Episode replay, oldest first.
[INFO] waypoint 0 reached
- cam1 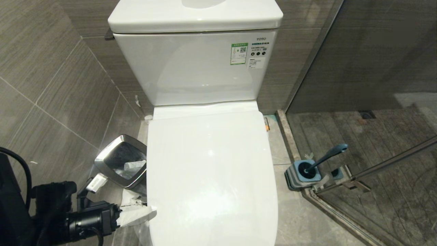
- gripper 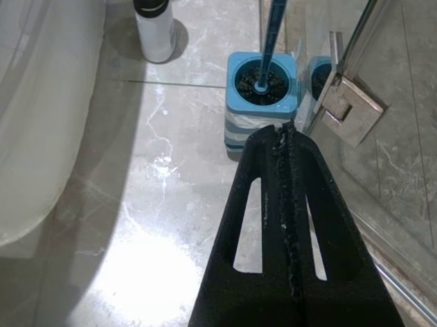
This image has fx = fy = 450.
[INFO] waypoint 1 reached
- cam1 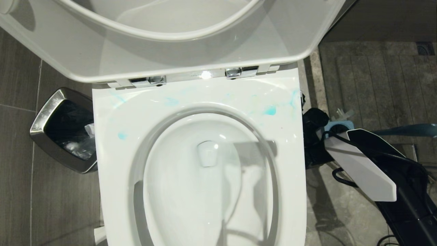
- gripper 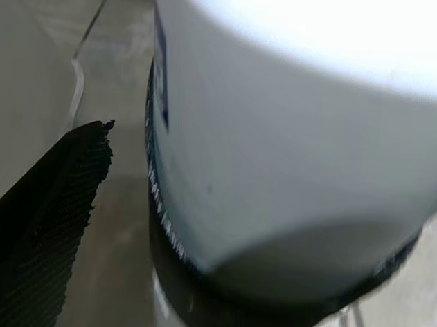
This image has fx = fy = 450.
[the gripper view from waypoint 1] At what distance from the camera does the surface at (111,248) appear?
The distance between the camera and the surface at (111,248) comes out to 22.5 cm.
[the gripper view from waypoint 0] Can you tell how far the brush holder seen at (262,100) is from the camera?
Seen from the camera, the brush holder seen at (262,100) lies at a depth of 63.3 cm.
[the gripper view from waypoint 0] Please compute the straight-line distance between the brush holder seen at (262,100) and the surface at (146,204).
The brush holder seen at (262,100) and the surface at (146,204) are 25.9 cm apart.
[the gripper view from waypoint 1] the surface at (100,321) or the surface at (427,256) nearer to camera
Of the surface at (100,321) and the surface at (427,256), the camera is closer to the surface at (100,321).
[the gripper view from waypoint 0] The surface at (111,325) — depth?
In camera coordinates, the surface at (111,325) has a depth of 67.1 cm.
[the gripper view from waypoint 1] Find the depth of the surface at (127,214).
The surface at (127,214) sits 23.6 cm from the camera.
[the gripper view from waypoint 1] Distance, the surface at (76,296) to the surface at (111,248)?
In the real scene, the surface at (76,296) and the surface at (111,248) are separated by 2.8 cm, point to point.
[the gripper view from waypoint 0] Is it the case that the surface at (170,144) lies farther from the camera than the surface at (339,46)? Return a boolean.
True
